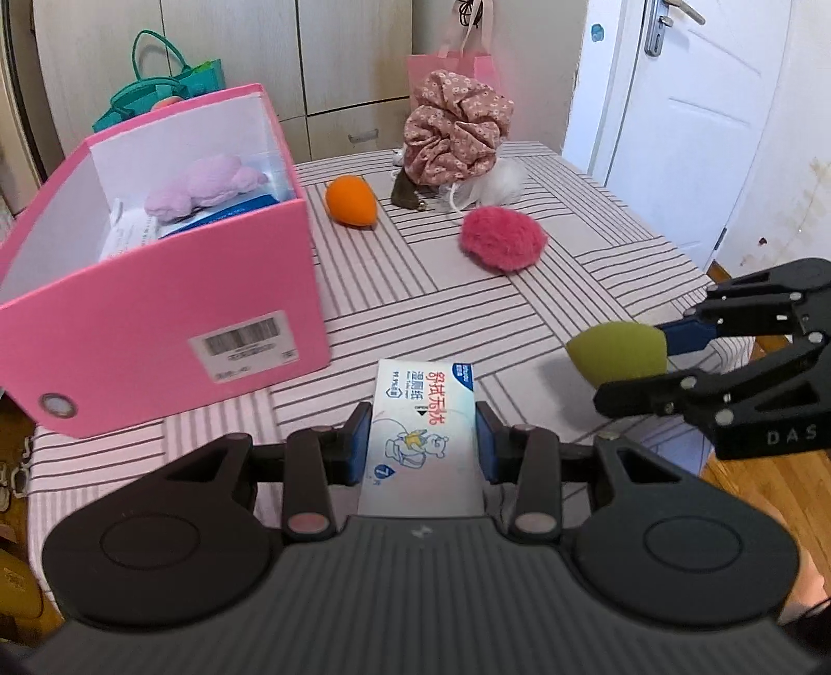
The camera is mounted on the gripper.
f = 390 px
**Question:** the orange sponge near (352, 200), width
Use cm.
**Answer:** 4.4 centimeters

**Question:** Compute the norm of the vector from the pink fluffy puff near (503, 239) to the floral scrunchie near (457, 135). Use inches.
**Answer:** 4.2 inches

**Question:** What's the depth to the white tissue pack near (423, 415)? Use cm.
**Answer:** 14.4 centimeters

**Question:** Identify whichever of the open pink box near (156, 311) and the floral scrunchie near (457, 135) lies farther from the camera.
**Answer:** the floral scrunchie

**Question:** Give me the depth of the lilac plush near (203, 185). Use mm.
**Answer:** 286 millimeters

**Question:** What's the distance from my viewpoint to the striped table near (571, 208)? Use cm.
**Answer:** 36.9 centimeters

